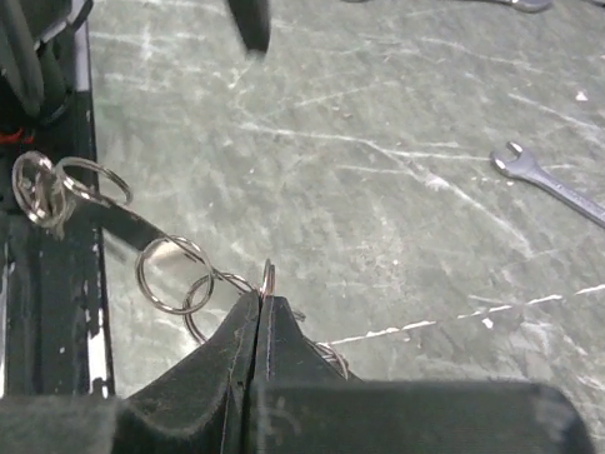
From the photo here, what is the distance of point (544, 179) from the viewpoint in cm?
44.9

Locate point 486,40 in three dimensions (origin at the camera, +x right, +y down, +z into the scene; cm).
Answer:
(17.9, -18.1, 53.6)

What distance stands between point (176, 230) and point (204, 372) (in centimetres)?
31.7

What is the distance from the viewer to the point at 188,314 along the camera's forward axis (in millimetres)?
362

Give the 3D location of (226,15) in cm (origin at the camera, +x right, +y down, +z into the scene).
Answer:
(-7.3, -20.2, 52.2)

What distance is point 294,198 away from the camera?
0.42 meters

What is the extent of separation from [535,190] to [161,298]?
30.6 centimetres

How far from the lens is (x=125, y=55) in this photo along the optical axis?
0.48m

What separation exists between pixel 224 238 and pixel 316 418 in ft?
1.21

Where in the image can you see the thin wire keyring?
(266, 279)

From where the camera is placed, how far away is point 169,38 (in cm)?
49.9

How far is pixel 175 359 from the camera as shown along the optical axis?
0.35 metres

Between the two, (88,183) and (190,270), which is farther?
(88,183)

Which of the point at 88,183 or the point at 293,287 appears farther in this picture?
the point at 88,183

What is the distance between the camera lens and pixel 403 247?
0.41 meters

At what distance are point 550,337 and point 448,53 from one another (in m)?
0.28

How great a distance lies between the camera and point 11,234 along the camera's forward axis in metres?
0.38

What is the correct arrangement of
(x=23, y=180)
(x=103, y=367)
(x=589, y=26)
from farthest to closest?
(x=589, y=26) > (x=23, y=180) > (x=103, y=367)
